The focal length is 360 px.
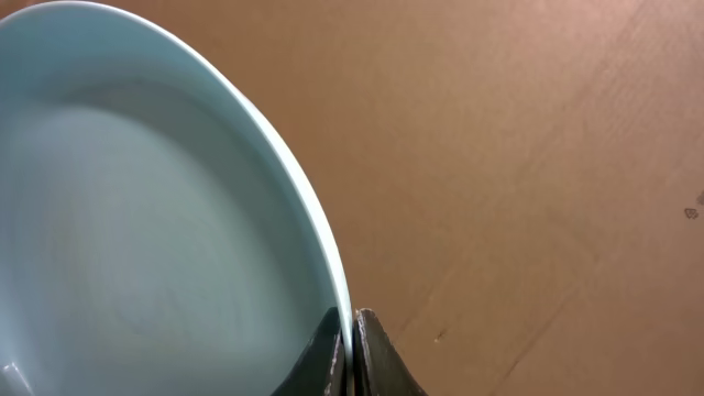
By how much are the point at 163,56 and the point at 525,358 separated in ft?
1.619

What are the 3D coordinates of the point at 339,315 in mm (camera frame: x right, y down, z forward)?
(-2, 28, 86)

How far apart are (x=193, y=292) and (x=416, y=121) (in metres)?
0.348

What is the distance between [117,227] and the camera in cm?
13.3

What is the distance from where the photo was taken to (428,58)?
16.48 inches

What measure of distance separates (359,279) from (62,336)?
1.095 ft

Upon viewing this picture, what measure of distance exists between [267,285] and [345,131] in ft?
1.084

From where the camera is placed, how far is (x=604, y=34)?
1.304ft

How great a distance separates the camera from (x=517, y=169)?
0.419 m

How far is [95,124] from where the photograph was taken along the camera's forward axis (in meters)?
0.124

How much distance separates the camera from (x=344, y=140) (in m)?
0.436

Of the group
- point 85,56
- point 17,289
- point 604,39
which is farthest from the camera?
point 604,39

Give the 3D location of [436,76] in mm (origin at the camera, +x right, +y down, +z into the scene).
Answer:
(103, -141, 419)

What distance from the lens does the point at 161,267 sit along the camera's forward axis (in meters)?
0.133

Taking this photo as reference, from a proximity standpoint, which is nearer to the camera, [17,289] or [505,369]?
[17,289]

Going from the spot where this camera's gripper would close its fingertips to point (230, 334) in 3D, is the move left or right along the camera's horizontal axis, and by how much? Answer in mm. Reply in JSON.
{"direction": "left", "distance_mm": 43}

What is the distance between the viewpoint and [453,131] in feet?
1.386

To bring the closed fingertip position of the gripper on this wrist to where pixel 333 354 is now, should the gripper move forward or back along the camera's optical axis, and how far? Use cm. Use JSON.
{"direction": "back", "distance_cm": 2.6}

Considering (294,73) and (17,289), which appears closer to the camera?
(17,289)

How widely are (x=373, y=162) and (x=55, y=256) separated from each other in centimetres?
33.5

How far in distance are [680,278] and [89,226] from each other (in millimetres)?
565

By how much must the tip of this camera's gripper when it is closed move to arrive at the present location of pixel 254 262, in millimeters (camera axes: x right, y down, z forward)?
(-33, -12, 30)

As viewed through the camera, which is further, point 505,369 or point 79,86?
point 505,369

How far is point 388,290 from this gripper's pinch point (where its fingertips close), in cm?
36.6

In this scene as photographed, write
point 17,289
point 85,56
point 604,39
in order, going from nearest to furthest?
point 85,56 → point 17,289 → point 604,39

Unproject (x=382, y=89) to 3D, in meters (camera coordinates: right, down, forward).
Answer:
(0.040, -0.128, 0.427)

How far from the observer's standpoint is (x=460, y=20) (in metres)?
0.412
